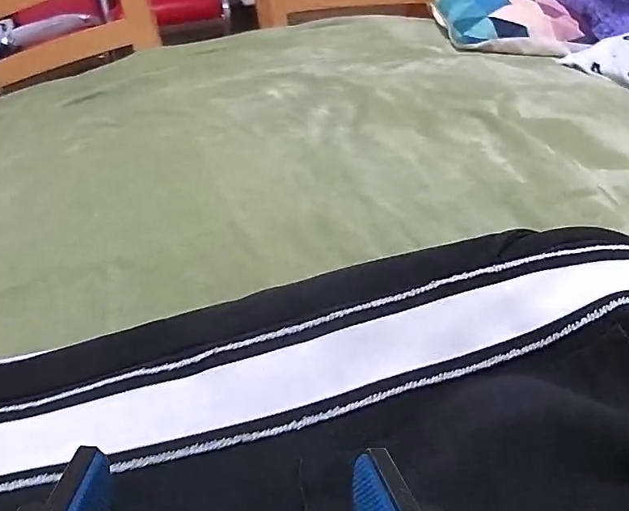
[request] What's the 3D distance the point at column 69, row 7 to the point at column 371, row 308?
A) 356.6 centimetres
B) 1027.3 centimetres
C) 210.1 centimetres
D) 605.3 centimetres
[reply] C
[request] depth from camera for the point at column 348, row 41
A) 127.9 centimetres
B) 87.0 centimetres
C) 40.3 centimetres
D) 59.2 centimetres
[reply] B
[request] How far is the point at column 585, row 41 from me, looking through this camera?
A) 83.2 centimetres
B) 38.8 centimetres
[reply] A
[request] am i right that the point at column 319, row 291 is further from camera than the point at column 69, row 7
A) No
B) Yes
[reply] A
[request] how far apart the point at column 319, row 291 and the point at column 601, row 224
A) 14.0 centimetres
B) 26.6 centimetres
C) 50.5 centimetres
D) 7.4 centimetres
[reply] B
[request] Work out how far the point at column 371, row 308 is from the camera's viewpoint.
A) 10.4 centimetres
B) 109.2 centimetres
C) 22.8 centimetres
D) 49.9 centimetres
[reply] C
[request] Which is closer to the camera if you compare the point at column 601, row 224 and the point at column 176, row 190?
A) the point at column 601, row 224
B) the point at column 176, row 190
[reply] A
